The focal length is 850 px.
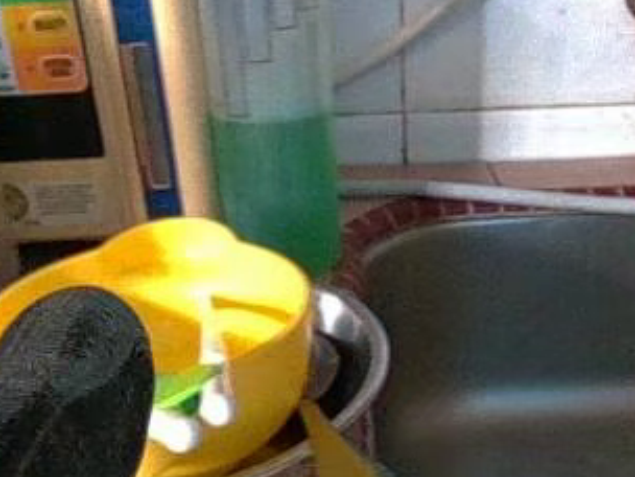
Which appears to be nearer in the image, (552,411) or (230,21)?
(230,21)

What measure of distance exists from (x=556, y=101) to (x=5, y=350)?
21.01 inches

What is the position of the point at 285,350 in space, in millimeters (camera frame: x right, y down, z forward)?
(-10, 35, 259)

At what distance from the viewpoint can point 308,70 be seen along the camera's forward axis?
0.393 metres

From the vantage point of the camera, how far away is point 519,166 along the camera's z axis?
1.875 ft

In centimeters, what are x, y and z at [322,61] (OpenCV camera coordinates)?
(0.3, -8.2, 39.9)

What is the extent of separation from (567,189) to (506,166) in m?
0.056

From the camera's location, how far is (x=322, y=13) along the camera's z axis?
393 millimetres

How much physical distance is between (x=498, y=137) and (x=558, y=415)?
19.3 cm

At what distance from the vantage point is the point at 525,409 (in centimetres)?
54.0

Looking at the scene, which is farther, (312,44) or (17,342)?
(312,44)

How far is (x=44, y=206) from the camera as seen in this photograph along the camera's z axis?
16.68 inches

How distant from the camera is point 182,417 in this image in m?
0.202

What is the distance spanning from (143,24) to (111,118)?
0.153ft

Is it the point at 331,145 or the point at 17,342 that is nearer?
the point at 17,342

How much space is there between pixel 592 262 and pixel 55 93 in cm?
32.6

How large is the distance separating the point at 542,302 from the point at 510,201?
68 mm

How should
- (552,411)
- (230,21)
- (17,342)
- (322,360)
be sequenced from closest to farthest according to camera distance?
(17,342), (322,360), (230,21), (552,411)

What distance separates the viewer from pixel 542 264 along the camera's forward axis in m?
0.519

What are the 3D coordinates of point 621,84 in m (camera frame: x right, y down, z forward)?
(0.205, -0.103, 0.566)

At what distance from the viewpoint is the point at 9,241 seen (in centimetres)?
41.3

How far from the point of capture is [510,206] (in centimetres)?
52.0

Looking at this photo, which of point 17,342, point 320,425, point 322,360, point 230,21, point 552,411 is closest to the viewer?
point 17,342
